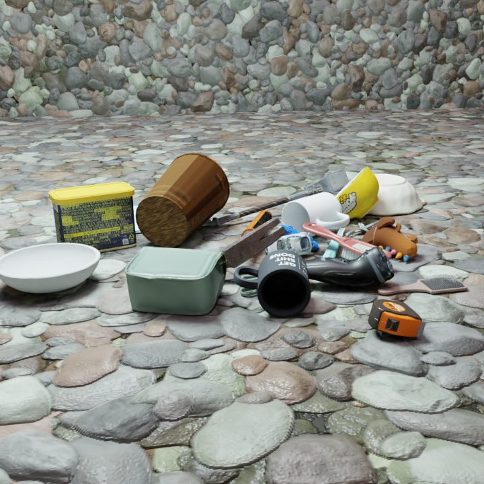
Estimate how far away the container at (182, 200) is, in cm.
114.0
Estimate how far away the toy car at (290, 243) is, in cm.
103.4
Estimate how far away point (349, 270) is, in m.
0.893
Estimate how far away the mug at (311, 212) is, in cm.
114.1
